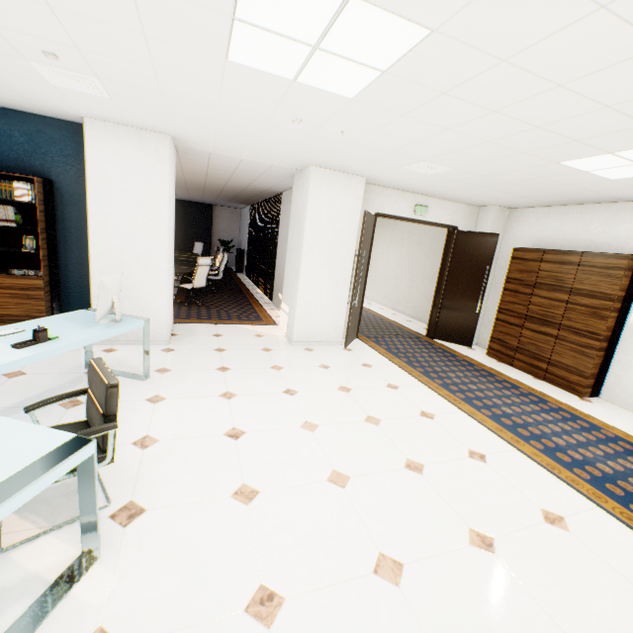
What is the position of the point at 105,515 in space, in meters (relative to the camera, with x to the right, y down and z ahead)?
(-1.34, 1.27, 2.01)

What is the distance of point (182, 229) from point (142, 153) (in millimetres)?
12246

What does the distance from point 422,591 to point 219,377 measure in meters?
3.06

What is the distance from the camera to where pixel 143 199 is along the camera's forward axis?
14.4 ft

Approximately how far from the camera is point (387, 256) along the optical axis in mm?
10797

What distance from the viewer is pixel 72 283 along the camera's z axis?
4.69 metres

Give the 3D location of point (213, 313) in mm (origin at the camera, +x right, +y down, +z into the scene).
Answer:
(-2340, -78, 7164)

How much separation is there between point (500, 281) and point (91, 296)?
7468 mm

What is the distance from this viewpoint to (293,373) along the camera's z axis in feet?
14.8

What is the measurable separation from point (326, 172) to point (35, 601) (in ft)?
17.7

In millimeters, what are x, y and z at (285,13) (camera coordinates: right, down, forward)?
(-166, -1614, 1686)

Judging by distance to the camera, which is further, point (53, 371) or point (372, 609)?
point (53, 371)

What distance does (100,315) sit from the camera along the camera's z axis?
3.12 meters

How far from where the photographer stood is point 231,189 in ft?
29.7

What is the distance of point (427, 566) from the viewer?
1.95 metres

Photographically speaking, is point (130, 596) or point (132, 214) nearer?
point (130, 596)

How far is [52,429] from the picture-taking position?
64.0 inches

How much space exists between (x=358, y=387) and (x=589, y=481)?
247 centimetres

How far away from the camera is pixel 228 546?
1.92 metres

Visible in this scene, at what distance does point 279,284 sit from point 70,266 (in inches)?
178

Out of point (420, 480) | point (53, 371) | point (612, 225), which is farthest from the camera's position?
point (612, 225)

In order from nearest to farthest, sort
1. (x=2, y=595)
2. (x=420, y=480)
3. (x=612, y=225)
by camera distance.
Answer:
(x=2, y=595), (x=420, y=480), (x=612, y=225)

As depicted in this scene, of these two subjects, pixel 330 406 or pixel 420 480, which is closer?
pixel 420 480
